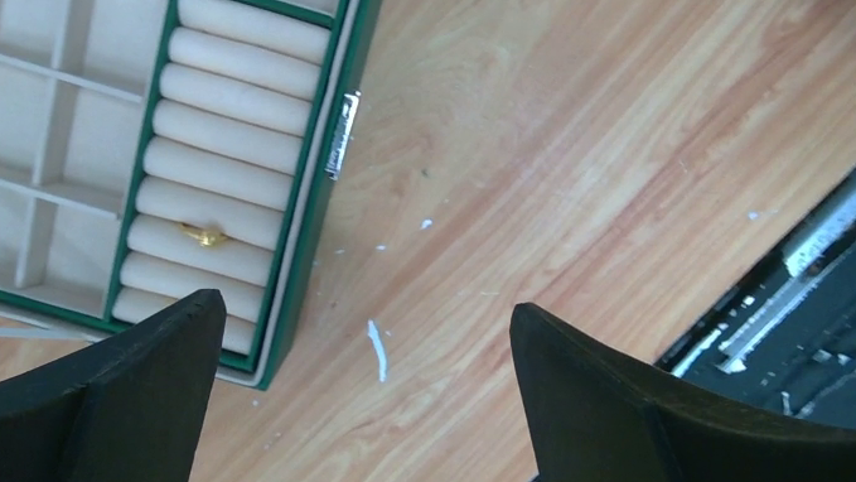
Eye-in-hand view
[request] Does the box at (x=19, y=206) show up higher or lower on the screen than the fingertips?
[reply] Higher.
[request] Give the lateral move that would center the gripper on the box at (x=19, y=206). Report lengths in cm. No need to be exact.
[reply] Left by 16 cm.
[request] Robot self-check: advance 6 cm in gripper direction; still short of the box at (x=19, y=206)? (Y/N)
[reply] Y.
